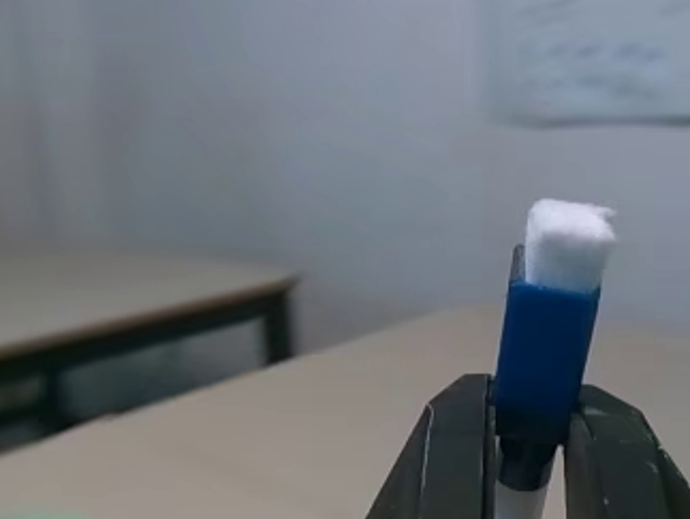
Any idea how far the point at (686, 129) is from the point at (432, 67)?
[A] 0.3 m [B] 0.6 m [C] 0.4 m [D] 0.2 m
[B] 0.6 m
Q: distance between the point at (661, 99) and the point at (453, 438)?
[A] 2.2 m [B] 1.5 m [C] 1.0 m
[B] 1.5 m
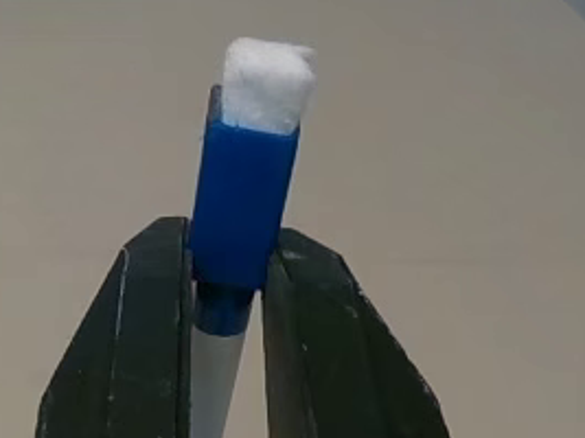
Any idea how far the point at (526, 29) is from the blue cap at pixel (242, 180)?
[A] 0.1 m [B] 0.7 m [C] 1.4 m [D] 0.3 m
[B] 0.7 m
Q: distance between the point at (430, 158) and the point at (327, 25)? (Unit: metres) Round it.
0.2 m
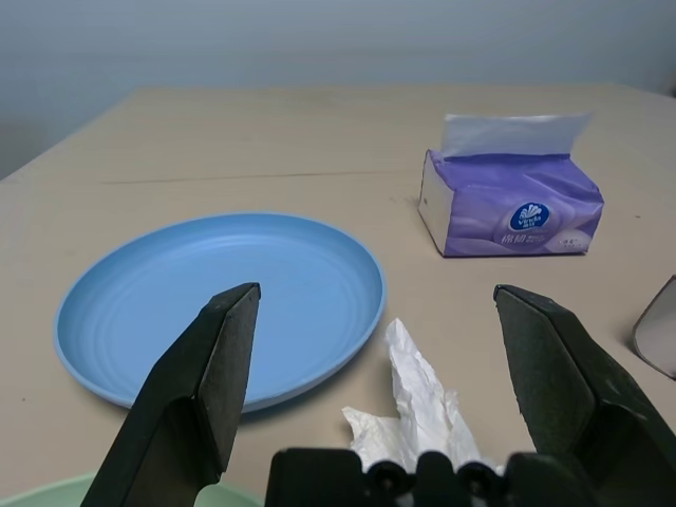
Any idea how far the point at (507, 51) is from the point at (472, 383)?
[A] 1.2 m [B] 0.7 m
[A] 1.2 m
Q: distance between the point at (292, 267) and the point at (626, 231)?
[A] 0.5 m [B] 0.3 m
[B] 0.3 m
